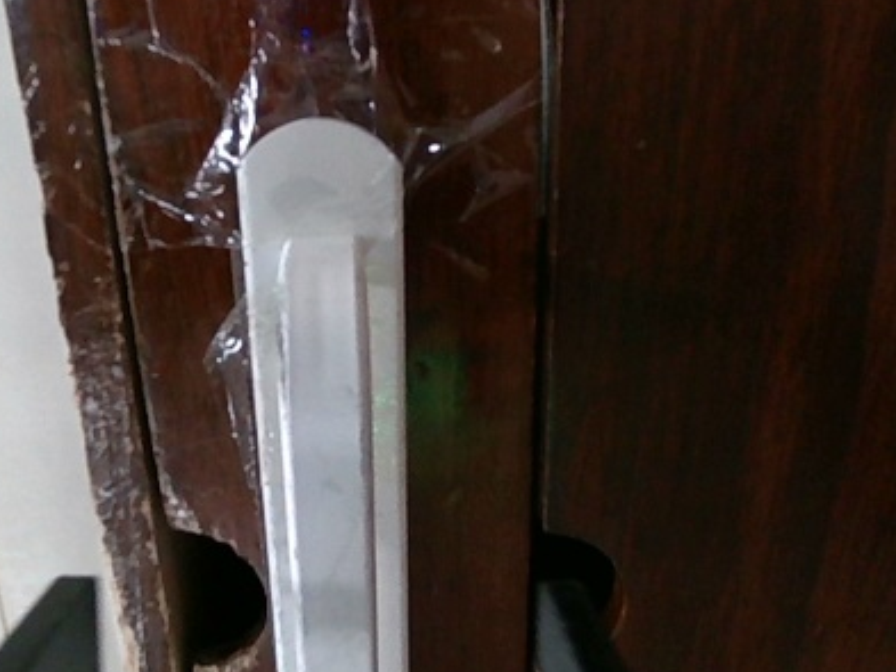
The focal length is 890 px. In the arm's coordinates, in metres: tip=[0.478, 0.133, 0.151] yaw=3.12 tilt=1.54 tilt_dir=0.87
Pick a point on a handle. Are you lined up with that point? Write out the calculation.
Handle: at (322, 402)
Going straight down, the gripper lands at: (375, 556)
Gap right in the image ≈ -0.018 m
Gap up in the image ≈ 0.034 m
Image right, in the arm's axes = (cos(yaw), sin(yaw)) = (cos(3.12), sin(3.12)) = (-1.000, 0.022)
Image up, in the arm's axes = (-sin(yaw), cos(yaw)) = (-0.022, -1.000)
Move = gap right × image right + gap up × image up = -0.018 × (-1.000, 0.022) + 0.034 × (-0.022, -1.000) = (0.017, -0.034) m
Target = tip + move = (0.478, 0.133) + (0.017, -0.034) = (0.495, 0.099) m
Distance to move = √(0.017² + (-0.034)²) = 0.038 m
Lined up (within 0.02 m)? 0.038 ≥ 0.02, so no
